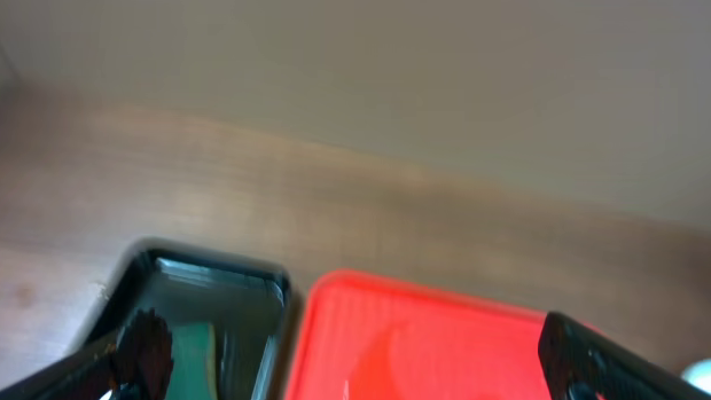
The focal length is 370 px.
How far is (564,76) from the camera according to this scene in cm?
47.6

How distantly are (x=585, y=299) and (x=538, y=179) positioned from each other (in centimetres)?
20.4

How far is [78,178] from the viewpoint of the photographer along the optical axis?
19.88 inches

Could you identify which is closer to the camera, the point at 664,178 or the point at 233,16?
the point at 233,16

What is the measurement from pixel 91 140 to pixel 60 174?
0.232 feet

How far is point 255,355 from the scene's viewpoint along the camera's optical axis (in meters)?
0.408

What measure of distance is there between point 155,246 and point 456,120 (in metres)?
0.438

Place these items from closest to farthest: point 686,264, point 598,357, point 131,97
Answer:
point 598,357 < point 131,97 < point 686,264

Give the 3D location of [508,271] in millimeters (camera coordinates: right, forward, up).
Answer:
(224, 543, -104)

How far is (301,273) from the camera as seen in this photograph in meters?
0.480

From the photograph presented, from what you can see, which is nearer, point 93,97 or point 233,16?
point 233,16

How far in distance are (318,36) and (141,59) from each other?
25.2 centimetres

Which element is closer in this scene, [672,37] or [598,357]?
[598,357]

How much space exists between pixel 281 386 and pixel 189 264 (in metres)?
0.182

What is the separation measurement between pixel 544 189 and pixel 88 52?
0.734 m

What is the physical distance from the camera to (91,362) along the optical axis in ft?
0.225

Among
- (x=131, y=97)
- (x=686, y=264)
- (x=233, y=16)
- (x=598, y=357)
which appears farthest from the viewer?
(x=686, y=264)

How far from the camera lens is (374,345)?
439 mm

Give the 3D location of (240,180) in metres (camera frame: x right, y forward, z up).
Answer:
(-0.171, 0.552, 0.029)

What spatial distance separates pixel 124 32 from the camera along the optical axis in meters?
0.479

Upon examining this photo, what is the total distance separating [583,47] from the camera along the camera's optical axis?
1.460ft

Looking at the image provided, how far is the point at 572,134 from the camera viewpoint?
549 mm

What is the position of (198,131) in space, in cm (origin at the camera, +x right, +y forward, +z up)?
(-25.1, 59.5, 11.0)
